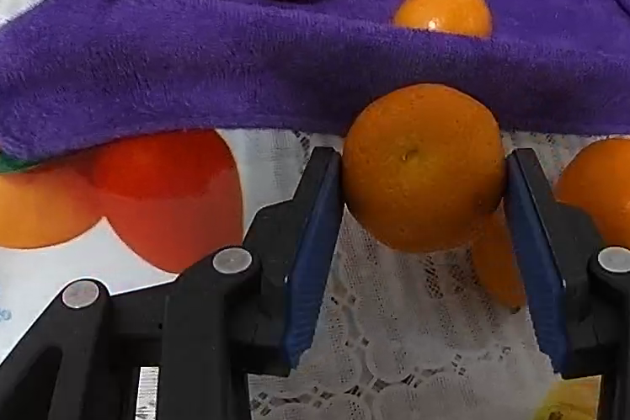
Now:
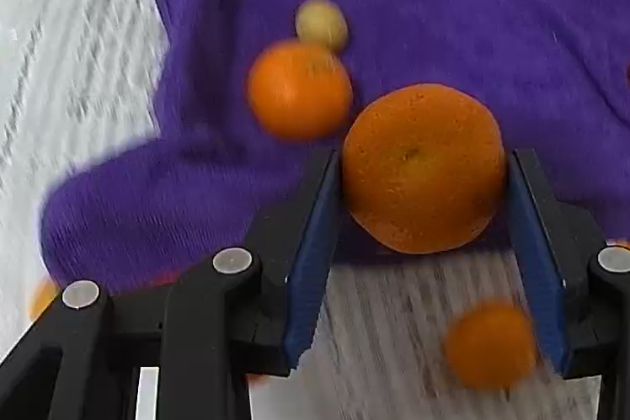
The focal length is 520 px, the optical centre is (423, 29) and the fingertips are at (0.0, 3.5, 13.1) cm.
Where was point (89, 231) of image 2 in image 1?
[34, 73]
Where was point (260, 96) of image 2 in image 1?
out of view
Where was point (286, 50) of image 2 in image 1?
out of view
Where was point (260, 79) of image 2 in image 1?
out of view
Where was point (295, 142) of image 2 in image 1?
out of view
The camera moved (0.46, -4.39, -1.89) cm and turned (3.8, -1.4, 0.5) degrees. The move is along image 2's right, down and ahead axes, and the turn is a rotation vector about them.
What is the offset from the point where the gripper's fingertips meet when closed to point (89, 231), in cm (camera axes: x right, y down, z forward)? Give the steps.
In image 1: (34, 73)
Lens distortion: too large to triangulate
Estimated depth ≈ 13.0 cm
Right of the camera ≈ -10.6 cm
Down from the camera ≈ 6.4 cm
From the fingertips = (right, down, depth) - fingertips = (-10.6, 6.4, 13.0) - (0.0, 3.5, 13.1) = (-10.6, 2.9, -0.1) cm
Would closing now pinch that exact spot? no
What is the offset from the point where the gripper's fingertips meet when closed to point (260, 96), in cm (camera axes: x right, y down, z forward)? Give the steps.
In image 1: out of view, so can't triangulate
Estimated depth ≈ 19.0 cm
Right of the camera ≈ -6.2 cm
Down from the camera ≈ 2.5 cm
From the fingertips = (right, down, depth) - fingertips = (-6.2, 2.5, 19.0) - (0.0, 3.5, 13.1) = (-6.2, -1.0, 5.9) cm
Would closing now pinch that exact spot? no
